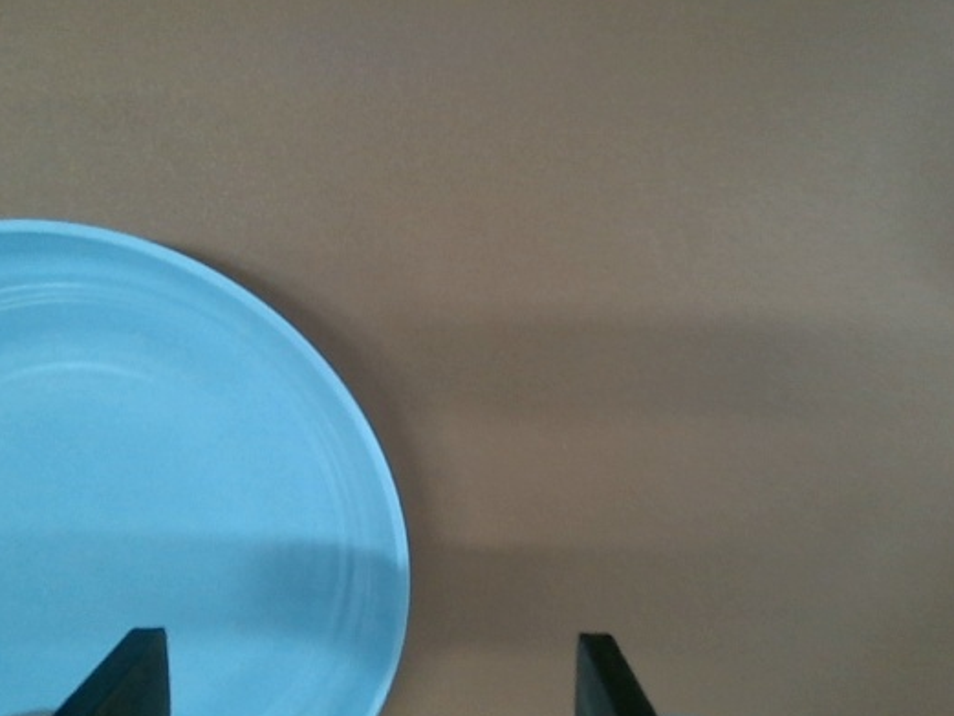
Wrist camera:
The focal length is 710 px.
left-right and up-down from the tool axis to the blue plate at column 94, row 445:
9 cm to the left, 4 cm up
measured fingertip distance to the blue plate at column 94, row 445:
11 cm
